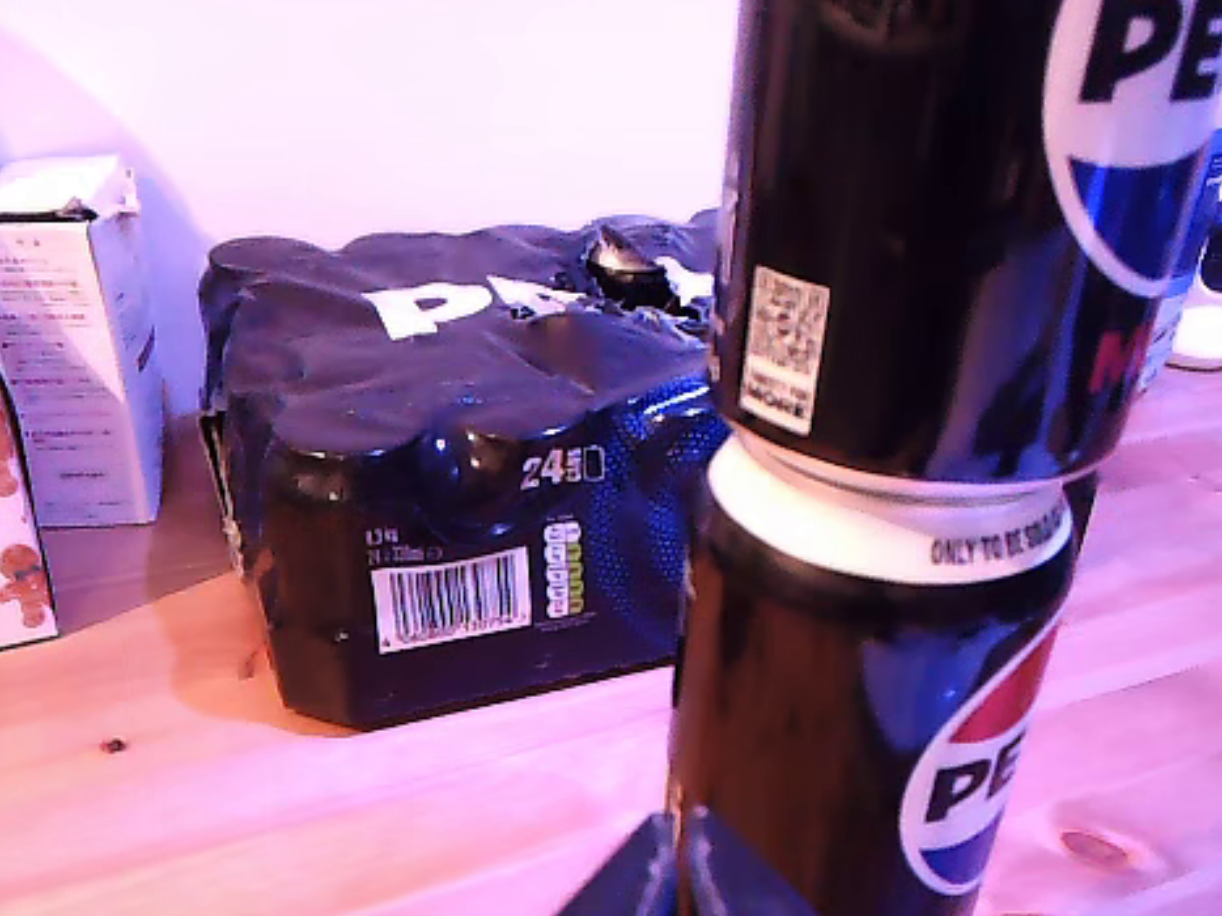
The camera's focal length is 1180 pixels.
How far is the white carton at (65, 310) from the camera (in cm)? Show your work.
Physical size: about 17.3 cm
Endpoints: (38, 160), (105, 528)
Size in the image = sqrt((105 - 38)^2 + (528 - 160)^2) = 374 px
Distance from the camera = focal length * physical size / size in the image = 1180 * 17.3 / 374 = 54.6 cm
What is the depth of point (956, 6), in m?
0.13
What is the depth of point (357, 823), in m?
0.43
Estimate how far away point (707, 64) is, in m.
0.68
